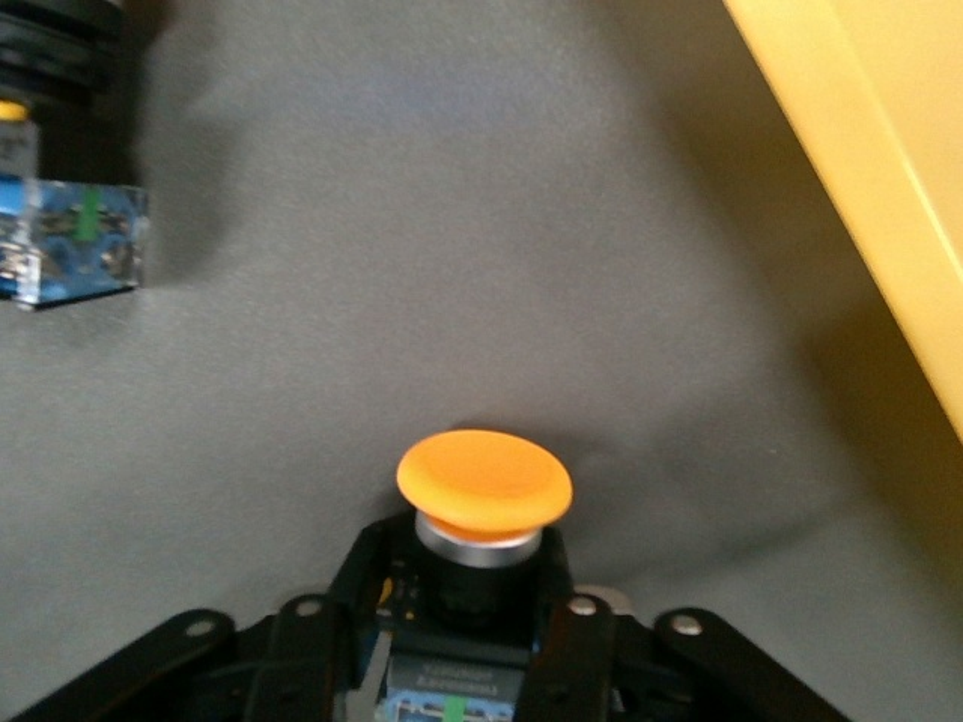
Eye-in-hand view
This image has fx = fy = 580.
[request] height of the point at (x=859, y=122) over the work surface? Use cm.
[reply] approx. 3.2 centimetres
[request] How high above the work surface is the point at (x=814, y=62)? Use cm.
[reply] approx. 3.1 centimetres
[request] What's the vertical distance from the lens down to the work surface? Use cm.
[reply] approx. 14.2 centimetres
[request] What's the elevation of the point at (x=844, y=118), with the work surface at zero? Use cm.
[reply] approx. 3.2 centimetres
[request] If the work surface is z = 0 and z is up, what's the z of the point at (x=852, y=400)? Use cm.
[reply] approx. 0.0 centimetres
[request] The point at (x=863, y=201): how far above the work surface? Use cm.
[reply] approx. 3.2 centimetres
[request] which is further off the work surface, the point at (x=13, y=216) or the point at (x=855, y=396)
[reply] the point at (x=13, y=216)
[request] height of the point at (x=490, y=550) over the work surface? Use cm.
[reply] approx. 2.9 centimetres
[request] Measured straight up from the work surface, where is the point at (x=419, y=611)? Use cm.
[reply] approx. 2.7 centimetres
